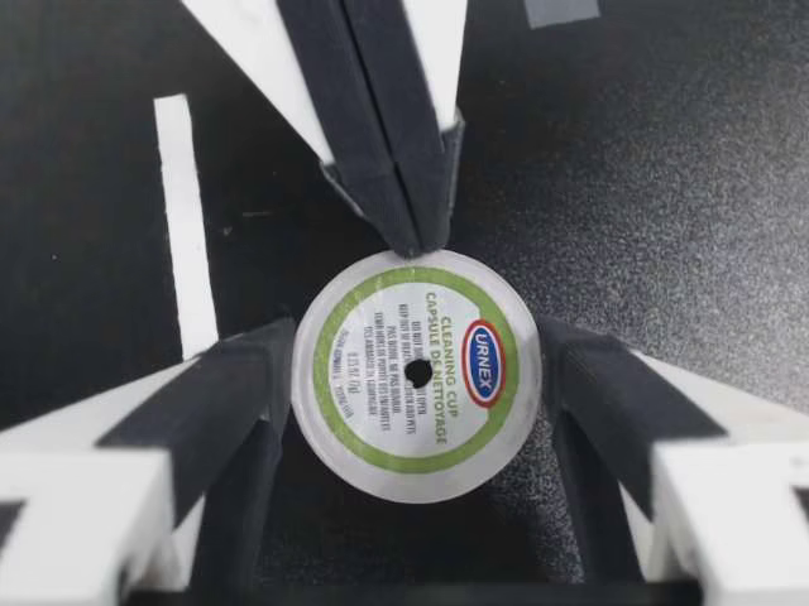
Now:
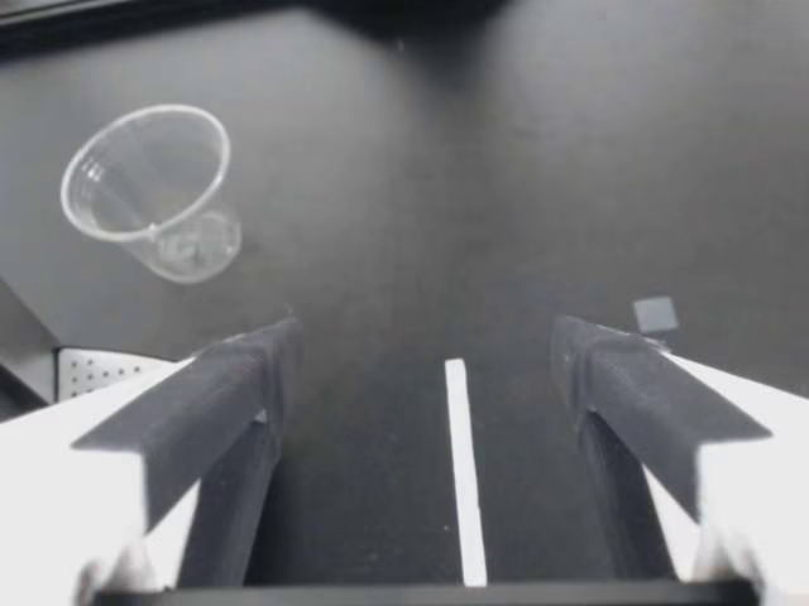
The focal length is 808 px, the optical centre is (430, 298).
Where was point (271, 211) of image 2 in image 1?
out of view
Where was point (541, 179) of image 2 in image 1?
out of view
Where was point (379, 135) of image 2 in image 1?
out of view
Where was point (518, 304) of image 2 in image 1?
out of view
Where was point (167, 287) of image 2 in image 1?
out of view
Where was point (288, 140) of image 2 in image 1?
out of view
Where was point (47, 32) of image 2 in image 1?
out of view
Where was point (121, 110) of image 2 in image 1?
out of view
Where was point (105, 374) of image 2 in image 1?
out of view
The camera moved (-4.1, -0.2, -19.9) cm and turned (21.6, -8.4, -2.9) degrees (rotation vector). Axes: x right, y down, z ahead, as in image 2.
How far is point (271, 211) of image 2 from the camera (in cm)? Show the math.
Match in image 1: out of view, so can't triangulate
Estimated depth ≈ 48.1 cm
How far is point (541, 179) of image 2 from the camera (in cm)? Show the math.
Match in image 1: out of view, so can't triangulate
Estimated depth ≈ 46.1 cm
